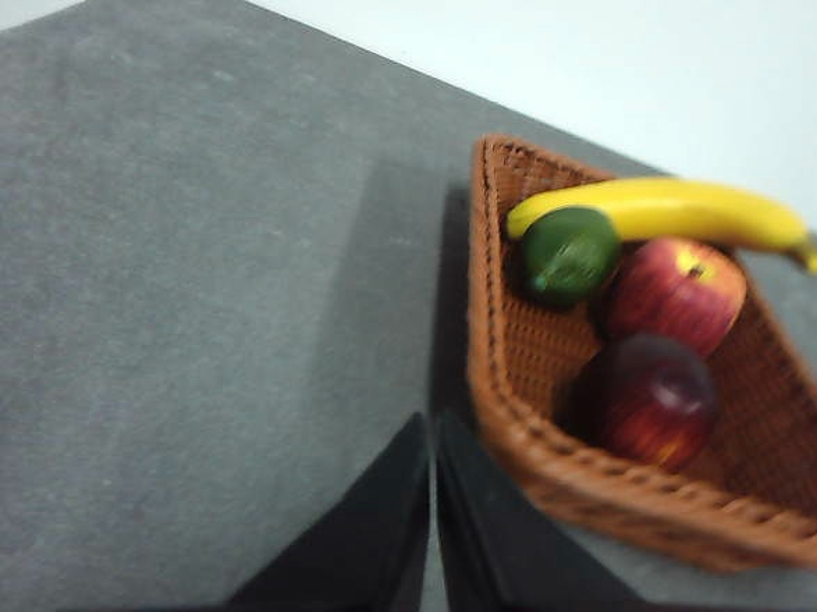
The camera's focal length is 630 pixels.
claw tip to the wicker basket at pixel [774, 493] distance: 10.0 inches
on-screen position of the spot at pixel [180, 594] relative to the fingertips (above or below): below
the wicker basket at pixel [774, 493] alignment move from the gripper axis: right: 6.4 inches and down: 5.2 inches
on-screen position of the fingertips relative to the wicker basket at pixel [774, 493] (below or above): above
